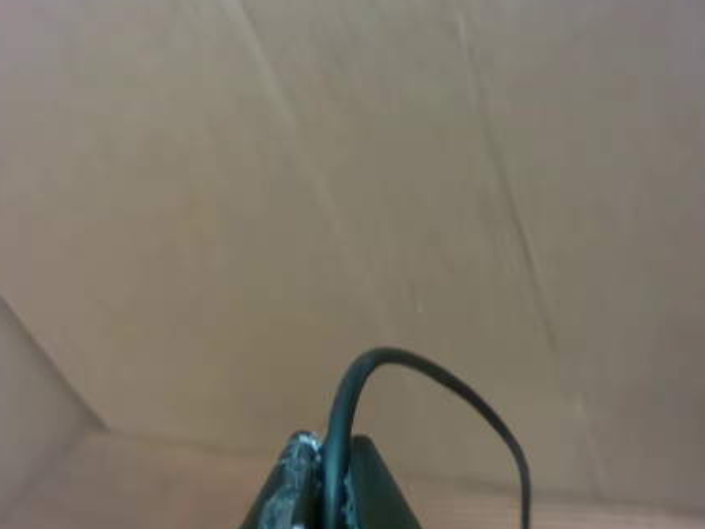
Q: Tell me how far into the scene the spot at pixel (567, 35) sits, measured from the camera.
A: 0.28 m.
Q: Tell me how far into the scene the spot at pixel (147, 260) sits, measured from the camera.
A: 0.57 m.
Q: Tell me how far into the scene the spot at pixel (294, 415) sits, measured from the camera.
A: 0.62 m.
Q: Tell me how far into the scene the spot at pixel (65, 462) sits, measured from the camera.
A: 0.92 m.
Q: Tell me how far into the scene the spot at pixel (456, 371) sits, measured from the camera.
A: 0.46 m.
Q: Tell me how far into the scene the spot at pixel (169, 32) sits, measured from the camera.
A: 0.38 m.
